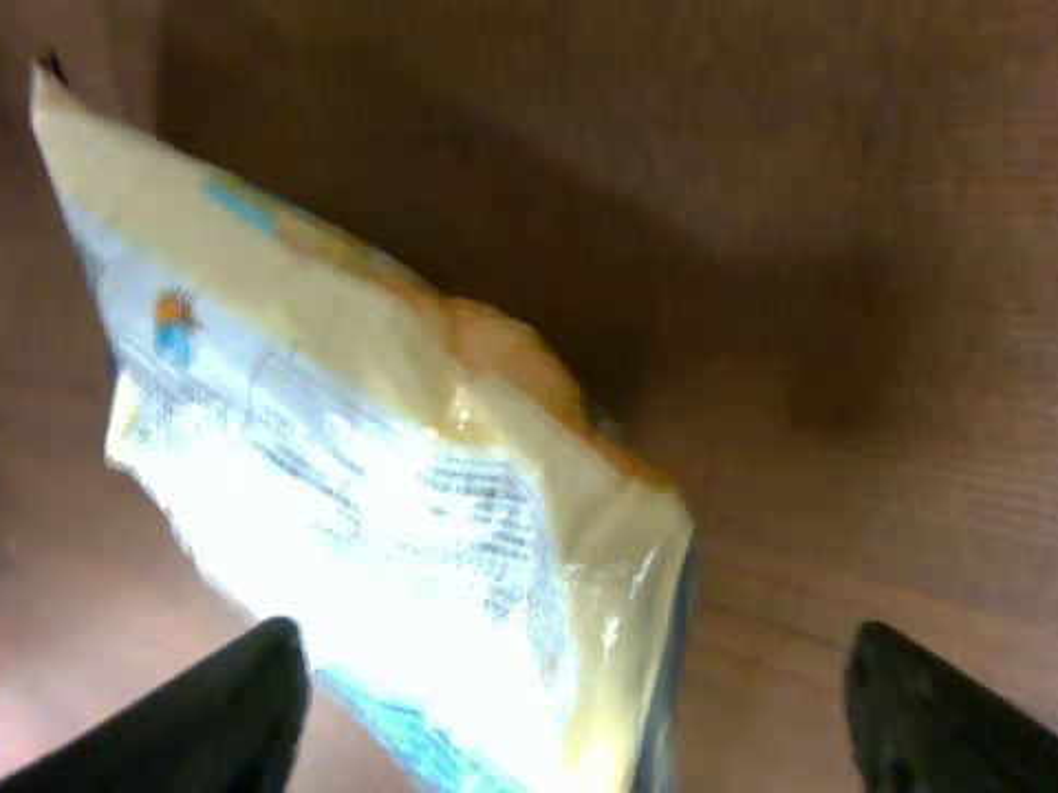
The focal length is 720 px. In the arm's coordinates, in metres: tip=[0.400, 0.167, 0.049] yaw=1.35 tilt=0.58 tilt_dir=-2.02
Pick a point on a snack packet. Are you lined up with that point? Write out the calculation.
Snack packet: pixel (406, 503)
Where the gripper would land: (606, 622)
Gap right in the image ≈ -0.041 m
Gap up in the image ≈ 0.007 m
Image right, in the arm's axes = (cos(yaw), sin(yaw)) = (cos(1.35), sin(1.35)) = (0.219, 0.976)
Image up, in the arm's axes = (-sin(yaw), cos(yaw)) = (-0.976, 0.219)
Move = gap right × image right + gap up × image up = -0.041 × (0.219, 0.976) + 0.007 × (-0.976, 0.219) = (-0.016, -0.038) m
New position = tip + move = (0.400, 0.167) + (-0.016, -0.038) = (0.384, 0.129) m
Length of the move = √((-0.016)² + (-0.038)²) = 0.041 m
Lined up (within 0.02 m)? 0.041 ≥ 0.02, so no
